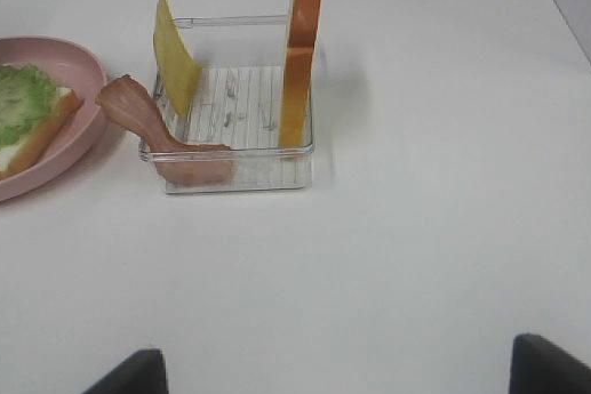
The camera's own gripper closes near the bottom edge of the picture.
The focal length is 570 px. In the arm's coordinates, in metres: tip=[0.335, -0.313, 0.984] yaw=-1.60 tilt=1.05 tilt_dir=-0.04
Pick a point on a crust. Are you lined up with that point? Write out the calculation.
Crust: pixel (26, 157)
Where the gripper would land if lowered vertically: below the image
Error right in the image ~ -0.234 m
Error up in the image ~ 0.295 m
Image right, in the arm's axes = (cos(yaw), sin(yaw)) = (cos(-1.60), sin(-1.60)) = (-0.029, -1.000)
Image up, in the arm's axes = (-sin(yaw), cos(yaw)) = (1.000, -0.029)
Move = error right * image right + error up * image up = -0.234 * (-0.029, -1.000) + 0.295 * (1.000, -0.029) = (0.302, 0.225) m
Goal = tip + move = (0.335, -0.313) + (0.302, 0.225) = (0.637, -0.088) m
Length of the move = sqrt(0.302**2 + 0.225**2) = 0.377 m
Lined up (within 0.02 m)? 0.377 >= 0.02, so no
